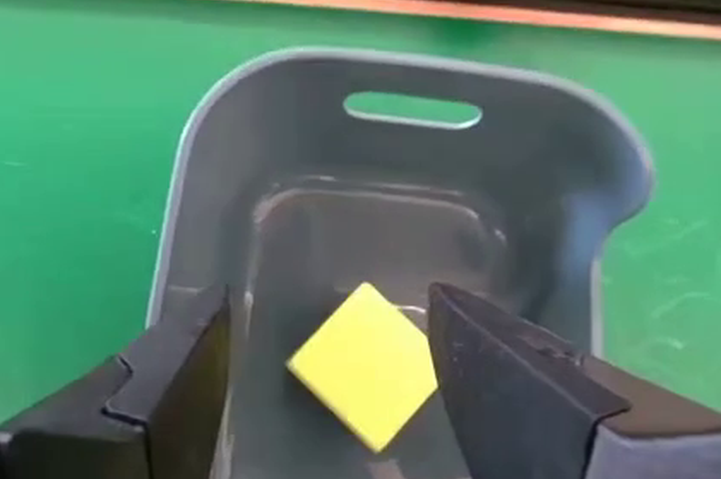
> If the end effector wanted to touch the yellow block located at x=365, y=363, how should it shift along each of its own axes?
Right: 0.9 cm, down: 3.0 cm and forward: 2.6 cm.
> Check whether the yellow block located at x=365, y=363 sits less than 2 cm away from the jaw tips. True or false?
False.
